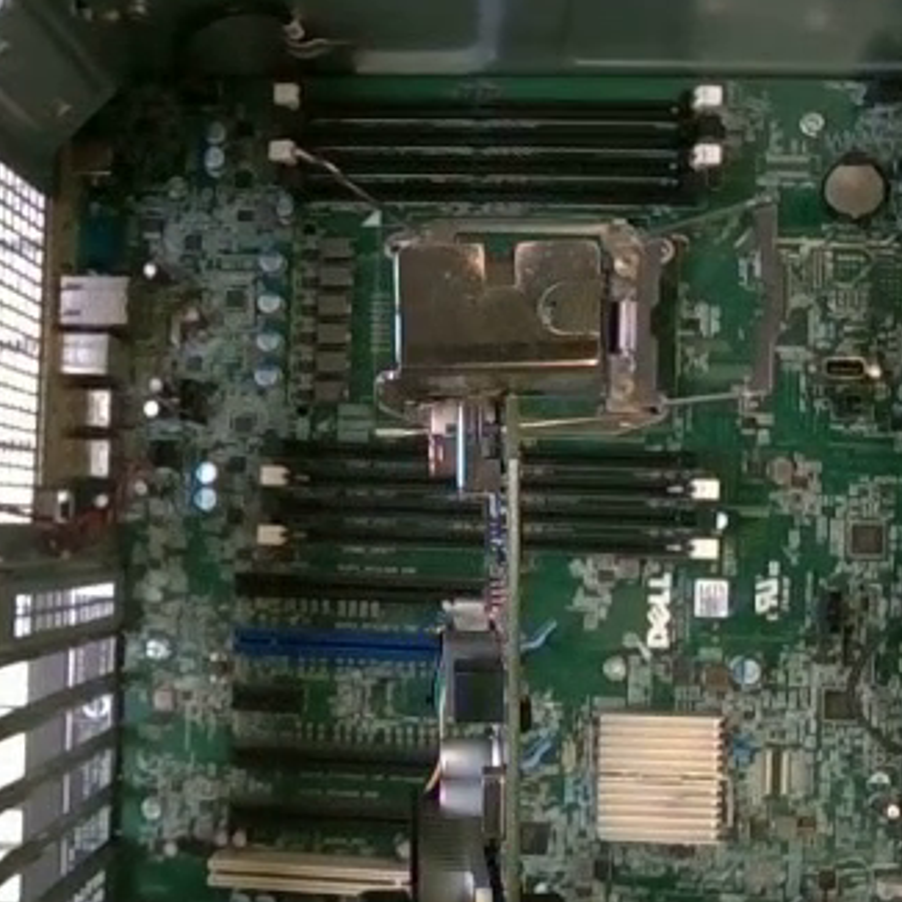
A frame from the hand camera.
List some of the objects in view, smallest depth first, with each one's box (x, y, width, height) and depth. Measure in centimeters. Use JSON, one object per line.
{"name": "black memory slot", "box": [230, 681, 77, 36], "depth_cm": 39.2}
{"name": "black memory slot", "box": [227, 789, 185, 38], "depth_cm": 39.2}
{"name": "black memory slot", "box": [235, 570, 249, 33], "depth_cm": 39.4}
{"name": "black memory slot", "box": [232, 739, 205, 33], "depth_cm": 39.4}
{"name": "blue expansion slot", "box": [232, 625, 208, 39], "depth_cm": 39.5}

